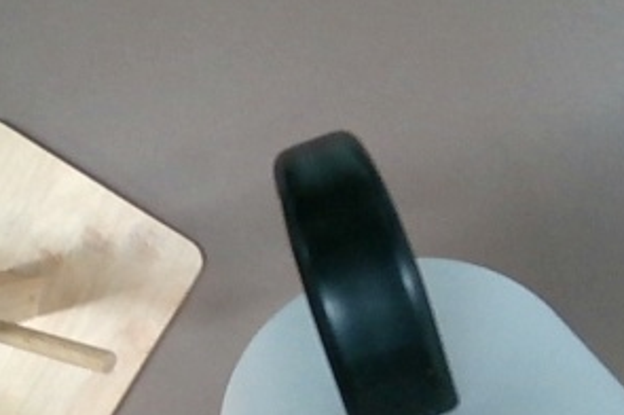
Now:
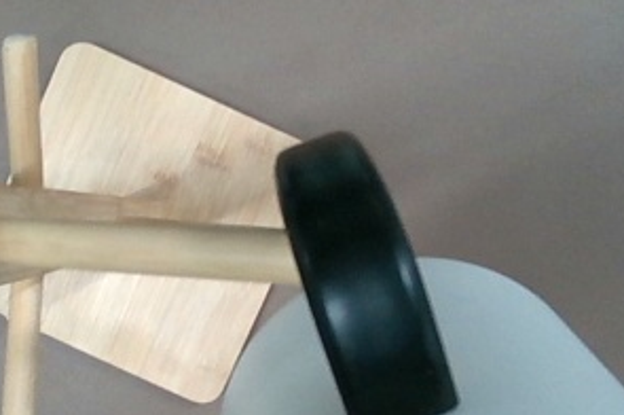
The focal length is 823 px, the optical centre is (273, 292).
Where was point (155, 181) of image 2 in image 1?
[41, 256]
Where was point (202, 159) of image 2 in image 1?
[87, 242]
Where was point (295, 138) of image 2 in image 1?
[178, 233]
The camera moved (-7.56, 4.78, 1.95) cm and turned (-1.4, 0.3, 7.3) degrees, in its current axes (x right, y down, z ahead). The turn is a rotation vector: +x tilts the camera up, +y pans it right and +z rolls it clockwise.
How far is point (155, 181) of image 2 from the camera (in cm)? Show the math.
Same point in image 1: (41, 256)
Lens distortion: small
Corrected for the turn = (41, 256) rotated by (1.4, -0.3, -7.3) degrees = (32, 266)
Parallax in x = 32 - 155 = -123 px
Pixels from centre = 32 - 273 = -241 px
Depth = (focal length · move right - pixels from centre · move ahead) / parallax = (823 · (-7.56) - (-241) · 1.95) / (-123) = (-6221.88 - (-469.95)) / (-123) = -5751.93 / (-123) = 46.8 cm
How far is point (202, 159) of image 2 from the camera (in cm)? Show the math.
Same point in image 1: (87, 242)
Lens distortion: small
Corrected for the turn = (87, 242) rotated by (1.4, -0.3, -7.3) degrees = (76, 246)
Parallax in x = 76 - 202 = -126 px
Pixels from centre = 76 - 273 = -197 px
Depth = (focal length · move right - pixels from centre · move ahead) / parallax = (823 · (-7.56) - (-197) · 1.95) / (-126) = (-6221.88 - (-384.15)) / (-126) = -5837.73 / (-126) = 46.3 cm
